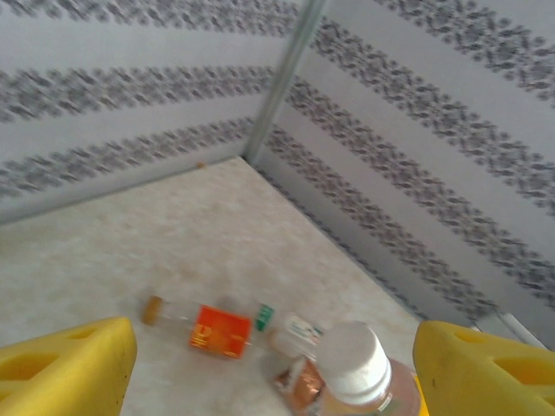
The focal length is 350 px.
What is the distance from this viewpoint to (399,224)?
0.76 m

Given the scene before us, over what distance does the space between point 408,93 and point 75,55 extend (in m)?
0.56

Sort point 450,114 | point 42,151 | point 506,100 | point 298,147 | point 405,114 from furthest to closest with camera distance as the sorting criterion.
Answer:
1. point 298,147
2. point 405,114
3. point 450,114
4. point 506,100
5. point 42,151

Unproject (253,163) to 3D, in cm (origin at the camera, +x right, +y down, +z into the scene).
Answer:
(-6.4, -12.0, 94.2)

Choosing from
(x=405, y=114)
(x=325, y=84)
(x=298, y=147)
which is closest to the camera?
(x=405, y=114)

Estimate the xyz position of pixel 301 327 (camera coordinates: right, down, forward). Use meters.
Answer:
(0.036, 0.182, 0.522)

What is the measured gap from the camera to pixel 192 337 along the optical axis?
0.47 meters

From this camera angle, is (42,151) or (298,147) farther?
(298,147)

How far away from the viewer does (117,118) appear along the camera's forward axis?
1.835 ft

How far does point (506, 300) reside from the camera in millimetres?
674

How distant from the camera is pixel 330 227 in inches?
34.40

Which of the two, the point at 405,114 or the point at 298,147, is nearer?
the point at 405,114

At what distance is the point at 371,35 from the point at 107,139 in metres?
0.53

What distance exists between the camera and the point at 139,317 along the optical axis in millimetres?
494

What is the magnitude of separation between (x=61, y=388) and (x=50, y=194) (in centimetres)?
59.8

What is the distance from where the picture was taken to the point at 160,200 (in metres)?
0.68

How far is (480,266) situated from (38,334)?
0.76m

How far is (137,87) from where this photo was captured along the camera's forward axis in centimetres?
54.8

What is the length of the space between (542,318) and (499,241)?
16.5 centimetres

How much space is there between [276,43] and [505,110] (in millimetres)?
453

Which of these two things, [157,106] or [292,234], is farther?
[292,234]

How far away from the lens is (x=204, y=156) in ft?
2.69

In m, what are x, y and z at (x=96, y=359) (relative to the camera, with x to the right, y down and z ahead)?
(-0.040, 0.033, 0.074)
